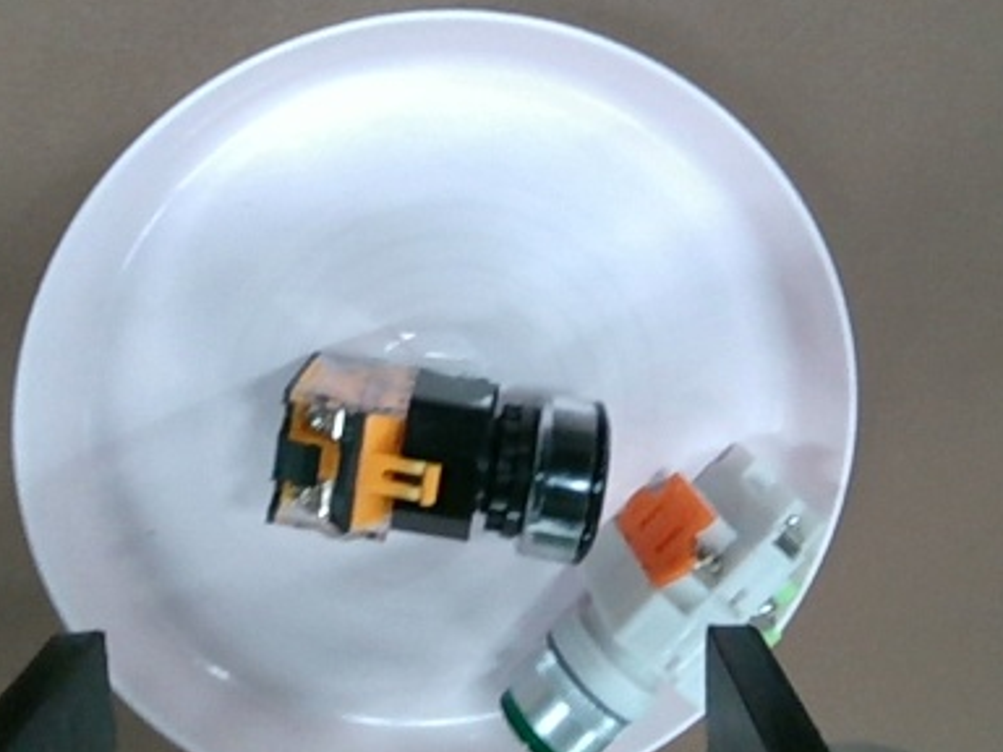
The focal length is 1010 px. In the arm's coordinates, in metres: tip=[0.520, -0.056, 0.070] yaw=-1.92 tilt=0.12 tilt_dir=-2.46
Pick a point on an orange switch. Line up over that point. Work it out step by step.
Orange switch: pixel (429, 460)
Going straight down, the gripper lands at: (395, 537)
Error right in the image ≈ 0.008 m
Error up in the image ≈ 0.017 m
Image right, in the arm's axes = (cos(yaw), sin(yaw)) = (cos(-1.92), sin(-1.92)) = (-0.342, -0.940)
Image up, in the arm's axes = (-sin(yaw), cos(yaw)) = (0.940, -0.342)
Move = error right * image right + error up * image up = 0.008 * (-0.342, -0.940) + 0.017 * (0.940, -0.342) = (0.013, -0.013) m
New position = tip + move = (0.520, -0.056) + (0.013, -0.013) = (0.533, -0.069) m
Length of the move = sqrt(0.013^2 + (-0.013)^2) = 0.018 m
Lined up before moving (within 0.02 m)? 0.018 < 0.02, so yes
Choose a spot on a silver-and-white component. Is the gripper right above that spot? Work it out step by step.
Silver-and-white component: pixel (659, 599)
Going straight down, the gripper lands at: (395, 537)
Error right in the image ≈ 0.056 m
Error up in the image ≈ -0.019 m
Image right, in the arm's axes = (cos(yaw), sin(yaw)) = (cos(-1.92), sin(-1.92)) = (-0.342, -0.940)
Image up, in the arm's axes = (-sin(yaw), cos(yaw)) = (0.940, -0.342)
Move = error right * image right + error up * image up = 0.056 * (-0.342, -0.940) + (-0.019) * (0.940, -0.342) = (-0.037, -0.046) m
New position = tip + move = (0.520, -0.056) + (-0.037, -0.046) = (0.483, -0.102) m
Length of the move = sqrt((-0.037)^2 + (-0.046)^2) = 0.059 m
Lined up (within 0.02 m)? 0.059 >= 0.02, so no
